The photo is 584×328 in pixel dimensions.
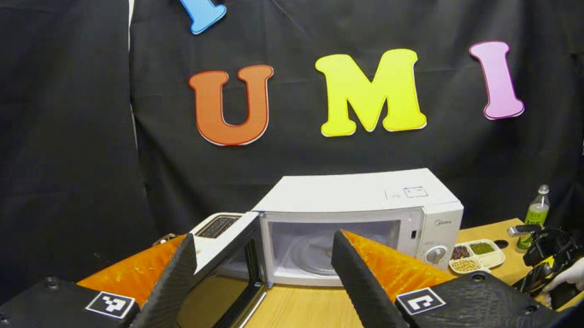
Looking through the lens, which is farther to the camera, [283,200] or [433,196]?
[283,200]

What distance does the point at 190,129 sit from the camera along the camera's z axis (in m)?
0.90

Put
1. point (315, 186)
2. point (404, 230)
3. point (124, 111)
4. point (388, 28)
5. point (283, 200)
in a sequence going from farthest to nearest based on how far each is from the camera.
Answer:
1. point (124, 111)
2. point (388, 28)
3. point (315, 186)
4. point (283, 200)
5. point (404, 230)

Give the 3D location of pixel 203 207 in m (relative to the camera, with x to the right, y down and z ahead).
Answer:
(-0.320, 0.192, 0.958)

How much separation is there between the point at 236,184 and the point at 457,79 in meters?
0.84

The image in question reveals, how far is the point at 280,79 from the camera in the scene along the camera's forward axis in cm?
84.3

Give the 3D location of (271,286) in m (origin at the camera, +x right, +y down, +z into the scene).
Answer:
(-0.041, 0.328, 0.578)

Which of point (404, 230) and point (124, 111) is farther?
point (124, 111)

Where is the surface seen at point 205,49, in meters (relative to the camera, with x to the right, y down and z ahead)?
(-0.307, -0.455, 0.855)

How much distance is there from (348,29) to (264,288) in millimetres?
877

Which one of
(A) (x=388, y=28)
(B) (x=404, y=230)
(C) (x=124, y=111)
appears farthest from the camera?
(C) (x=124, y=111)

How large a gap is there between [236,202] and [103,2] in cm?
102.8

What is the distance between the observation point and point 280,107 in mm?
858

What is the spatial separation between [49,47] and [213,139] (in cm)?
72.7

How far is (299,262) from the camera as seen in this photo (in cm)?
62.9

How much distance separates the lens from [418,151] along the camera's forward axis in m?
0.81

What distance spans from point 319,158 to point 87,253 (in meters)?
0.95

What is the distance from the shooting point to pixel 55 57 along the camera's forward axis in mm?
598

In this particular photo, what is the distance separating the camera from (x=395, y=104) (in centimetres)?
79.9

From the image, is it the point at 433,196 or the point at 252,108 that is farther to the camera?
the point at 252,108

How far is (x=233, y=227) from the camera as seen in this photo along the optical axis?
0.46m

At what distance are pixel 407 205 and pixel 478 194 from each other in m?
0.53

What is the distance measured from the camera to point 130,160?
2.925 ft
